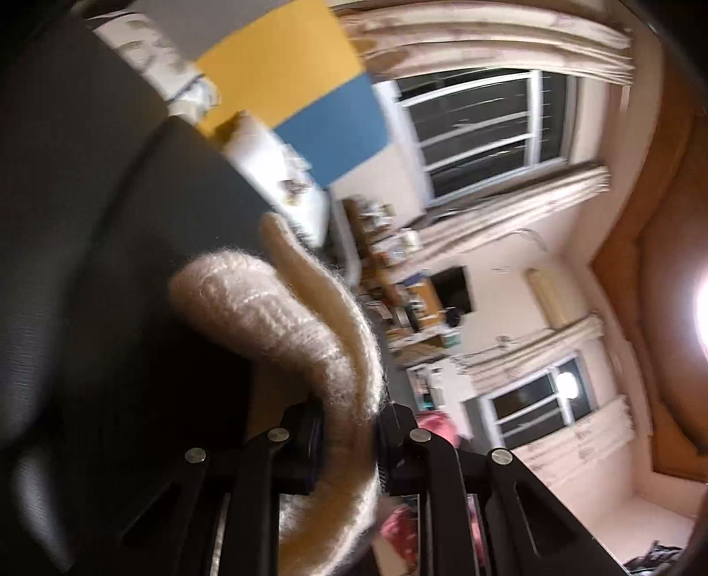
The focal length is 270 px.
Depth reading at the surface at column 531, row 398?
Approximately 259 cm.

Who is nearer to the camera, the surface at column 543, row 465 or the surface at column 314, row 418?
It looks like the surface at column 314, row 418 is nearer.

How far is the surface at column 531, row 398 located from the surface at column 485, row 240?
It comes to 211 cm.

Say whether the surface at column 310, row 168 is located less than 200 cm from the camera that shot this. Reply YES or NO.
YES

Could you work out the distance between the surface at column 435, row 345 and the surface at column 314, row 418?
Close to 315 cm.

